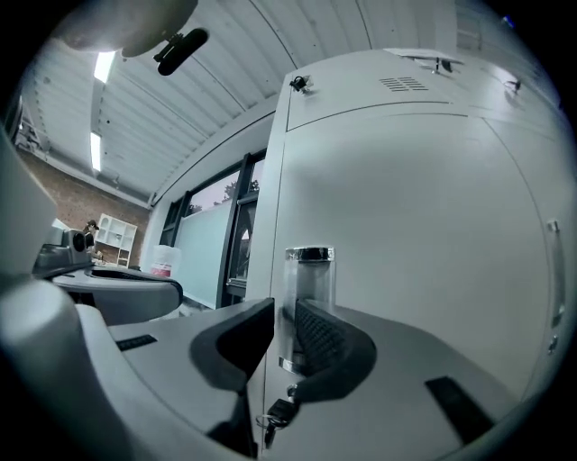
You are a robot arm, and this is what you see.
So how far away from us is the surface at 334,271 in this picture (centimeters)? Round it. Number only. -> 10
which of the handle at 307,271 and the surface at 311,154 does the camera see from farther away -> surface at 311,154
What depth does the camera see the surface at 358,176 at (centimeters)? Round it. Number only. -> 11
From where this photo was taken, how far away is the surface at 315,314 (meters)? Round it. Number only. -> 0.08
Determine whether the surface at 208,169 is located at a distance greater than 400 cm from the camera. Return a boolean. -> False
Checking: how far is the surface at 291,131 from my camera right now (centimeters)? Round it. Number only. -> 17
